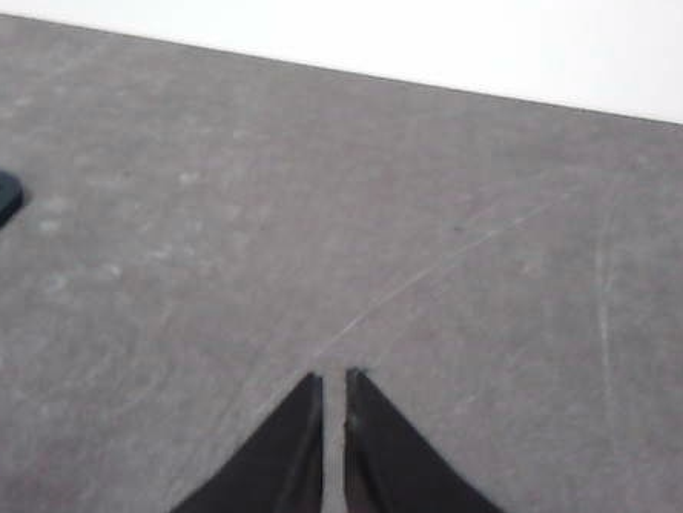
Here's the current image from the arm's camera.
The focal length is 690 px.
> Say the depth of the surface at (x=234, y=266).
a) 396 mm b) 190 mm
a)
> What is the distance between the camera and the surface at (x=435, y=469)?
a) 56 mm b) 90 mm c) 35 mm
b)
> does the surface at (x=2, y=62) sit further than 250 mm away from the lens
a) Yes b) No
a)
> I want the one farther from the camera, the surface at (x=315, y=134) or the surface at (x=293, y=212).
a) the surface at (x=315, y=134) b) the surface at (x=293, y=212)
a)
> What's the z-distance of the surface at (x=452, y=108) from the camera?
a) 1430 mm b) 981 mm c) 673 mm
c)
> Work out how far the surface at (x=65, y=79) is from the camera's viewpoint.
a) 585 mm b) 2445 mm c) 4998 mm d) 1196 mm
a)
> Estimate the true distance between the surface at (x=293, y=212) and the surface at (x=65, y=79).
a) 270 mm b) 84 mm c) 484 mm d) 150 mm
a)
